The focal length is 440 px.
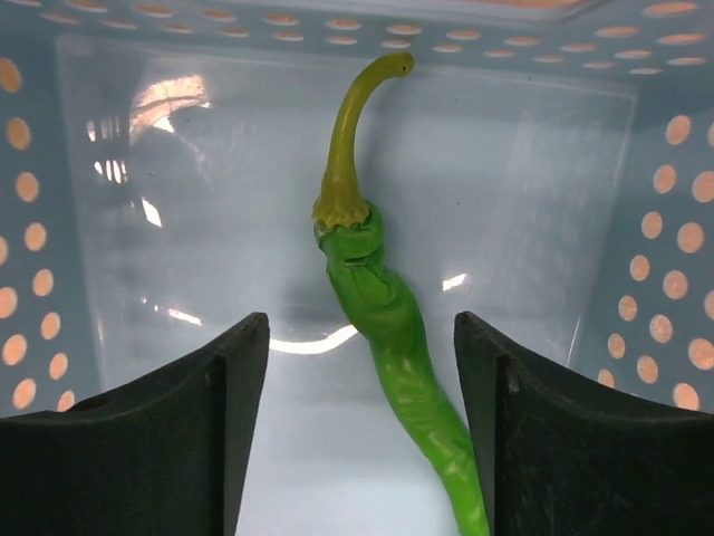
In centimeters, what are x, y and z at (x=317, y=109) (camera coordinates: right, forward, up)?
(-1.5, 14.2, 5.3)

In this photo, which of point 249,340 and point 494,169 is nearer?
point 249,340

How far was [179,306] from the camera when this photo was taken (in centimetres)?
16.3

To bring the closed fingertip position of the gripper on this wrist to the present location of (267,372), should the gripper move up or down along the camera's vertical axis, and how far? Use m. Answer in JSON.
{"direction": "down", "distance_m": 0.023}

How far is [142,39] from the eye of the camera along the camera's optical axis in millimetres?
131

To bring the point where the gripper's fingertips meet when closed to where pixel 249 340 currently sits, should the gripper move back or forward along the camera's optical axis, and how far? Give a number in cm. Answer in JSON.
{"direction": "back", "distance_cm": 2.7}

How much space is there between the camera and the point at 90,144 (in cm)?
14.3

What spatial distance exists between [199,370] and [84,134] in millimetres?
100

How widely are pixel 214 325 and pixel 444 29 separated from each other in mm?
126

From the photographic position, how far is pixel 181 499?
0.079 metres

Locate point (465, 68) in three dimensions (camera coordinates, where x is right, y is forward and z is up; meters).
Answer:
(0.032, 0.136, 0.064)

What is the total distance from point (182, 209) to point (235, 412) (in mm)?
76

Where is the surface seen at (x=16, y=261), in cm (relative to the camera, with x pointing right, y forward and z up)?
(-10.2, 12.7, 0.4)

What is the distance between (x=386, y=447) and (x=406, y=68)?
0.484ft

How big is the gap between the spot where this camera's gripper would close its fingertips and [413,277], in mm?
29

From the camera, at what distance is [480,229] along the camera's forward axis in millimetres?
160

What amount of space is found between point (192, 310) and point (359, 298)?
0.215 feet

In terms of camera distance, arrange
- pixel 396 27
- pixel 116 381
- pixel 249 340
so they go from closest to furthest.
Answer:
pixel 396 27, pixel 249 340, pixel 116 381

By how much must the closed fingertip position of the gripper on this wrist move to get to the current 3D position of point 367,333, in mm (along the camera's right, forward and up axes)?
(2, 4, -5)

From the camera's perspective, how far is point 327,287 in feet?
0.538

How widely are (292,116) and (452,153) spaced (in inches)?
2.16

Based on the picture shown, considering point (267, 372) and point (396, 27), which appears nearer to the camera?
point (396, 27)

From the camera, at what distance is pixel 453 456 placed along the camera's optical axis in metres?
0.170

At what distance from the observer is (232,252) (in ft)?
0.515

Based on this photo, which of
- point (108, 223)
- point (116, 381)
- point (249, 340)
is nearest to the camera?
point (249, 340)

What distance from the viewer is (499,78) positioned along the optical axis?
0.139 metres

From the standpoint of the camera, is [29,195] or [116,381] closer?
[29,195]
